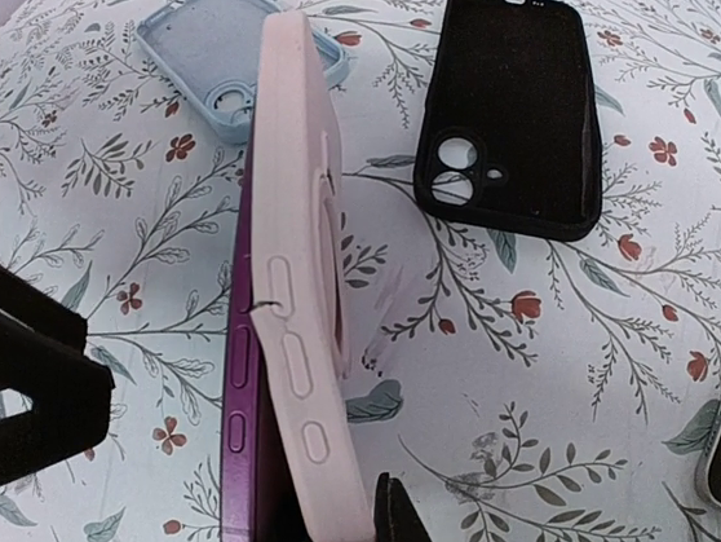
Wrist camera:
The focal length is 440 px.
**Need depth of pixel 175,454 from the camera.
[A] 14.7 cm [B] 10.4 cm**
[A]

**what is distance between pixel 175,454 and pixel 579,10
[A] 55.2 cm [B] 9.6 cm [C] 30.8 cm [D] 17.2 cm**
[C]

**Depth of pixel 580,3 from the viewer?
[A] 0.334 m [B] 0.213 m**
[B]

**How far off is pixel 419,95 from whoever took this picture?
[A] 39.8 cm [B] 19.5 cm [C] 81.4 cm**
[B]

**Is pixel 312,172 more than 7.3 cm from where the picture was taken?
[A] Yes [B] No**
[A]

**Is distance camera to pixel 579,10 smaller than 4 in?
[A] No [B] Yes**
[A]

